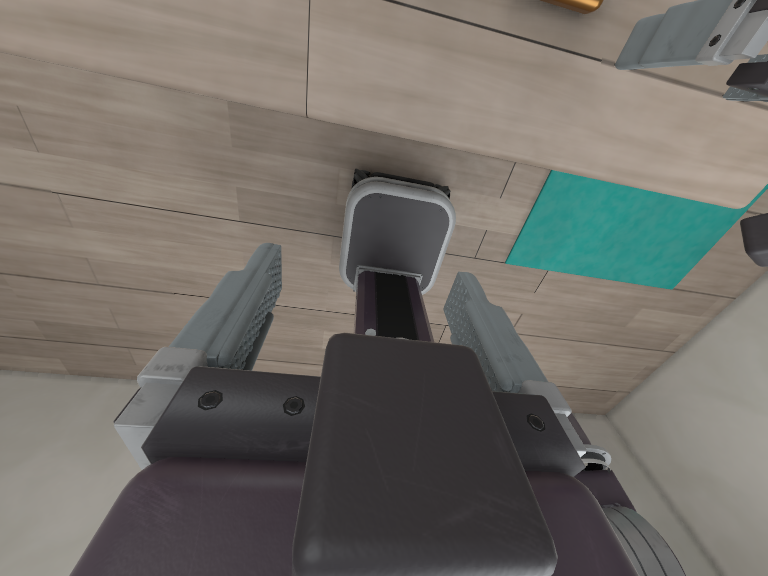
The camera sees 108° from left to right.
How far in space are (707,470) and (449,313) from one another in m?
2.590

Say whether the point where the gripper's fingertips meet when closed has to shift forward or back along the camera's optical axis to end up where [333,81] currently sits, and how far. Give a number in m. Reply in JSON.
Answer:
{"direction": "forward", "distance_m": 0.178}

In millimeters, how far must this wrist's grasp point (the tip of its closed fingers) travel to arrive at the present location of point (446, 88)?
315

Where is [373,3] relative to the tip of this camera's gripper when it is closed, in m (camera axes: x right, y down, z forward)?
(-0.003, -0.298, 0.141)

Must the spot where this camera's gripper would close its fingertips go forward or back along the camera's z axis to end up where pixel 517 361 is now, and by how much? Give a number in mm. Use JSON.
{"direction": "back", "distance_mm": 54}

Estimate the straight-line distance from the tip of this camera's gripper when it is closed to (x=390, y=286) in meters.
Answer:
0.872

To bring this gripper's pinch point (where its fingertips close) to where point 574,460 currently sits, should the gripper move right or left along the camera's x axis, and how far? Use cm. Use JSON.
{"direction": "right", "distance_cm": 5.3}

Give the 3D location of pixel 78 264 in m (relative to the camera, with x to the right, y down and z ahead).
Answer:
(-1.425, -0.110, 1.311)

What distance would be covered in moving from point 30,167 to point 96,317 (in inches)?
30.21

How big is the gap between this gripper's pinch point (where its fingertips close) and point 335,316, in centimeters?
143.6

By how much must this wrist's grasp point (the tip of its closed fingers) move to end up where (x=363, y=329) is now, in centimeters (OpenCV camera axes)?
(-5.2, 12.6, 66.1)

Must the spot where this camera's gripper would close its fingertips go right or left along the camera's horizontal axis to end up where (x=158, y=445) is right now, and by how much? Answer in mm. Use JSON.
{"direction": "left", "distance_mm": 34}

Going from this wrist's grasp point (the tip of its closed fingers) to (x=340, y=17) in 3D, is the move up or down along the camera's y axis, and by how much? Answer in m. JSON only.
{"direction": "up", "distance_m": 0.288}

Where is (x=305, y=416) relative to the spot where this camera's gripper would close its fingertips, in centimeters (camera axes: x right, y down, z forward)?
(-0.9, 3.3, -9.5)

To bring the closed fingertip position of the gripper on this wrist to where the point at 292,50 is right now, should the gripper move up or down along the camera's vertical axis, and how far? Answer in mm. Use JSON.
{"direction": "up", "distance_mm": 264}

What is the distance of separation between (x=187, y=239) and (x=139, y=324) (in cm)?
66.9

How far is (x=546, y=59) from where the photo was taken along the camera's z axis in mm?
332

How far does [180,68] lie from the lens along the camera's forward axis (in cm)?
32.2

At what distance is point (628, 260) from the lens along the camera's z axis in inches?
55.78

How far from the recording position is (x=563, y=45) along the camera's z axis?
1.069 ft
